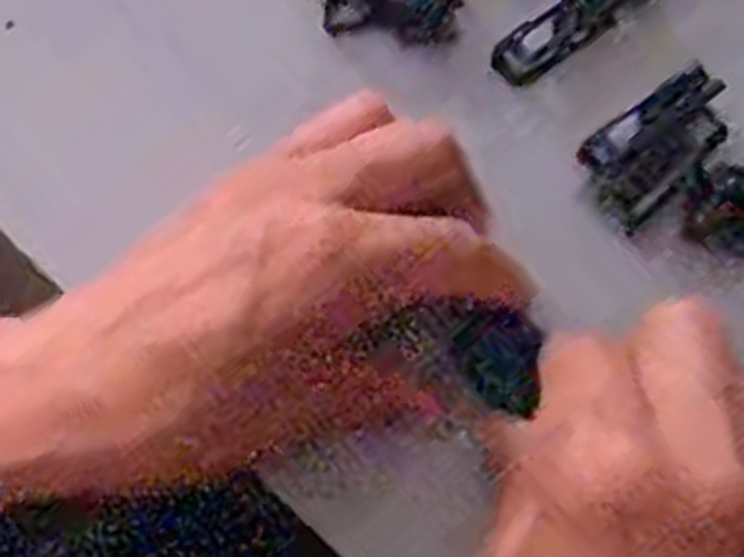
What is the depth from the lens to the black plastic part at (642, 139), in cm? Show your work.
Edges: (595, 203), (722, 80)
Actual size across the line of sight ≈ 5.0 cm
Size in pixels = √((722 − 595)² + (203 − 80)²) = 177 px
Focal length ≈ 1170 px
Depth = focal length × actual size / size in pixels = 1170 × 5.0 / 177 = 33.1 cm
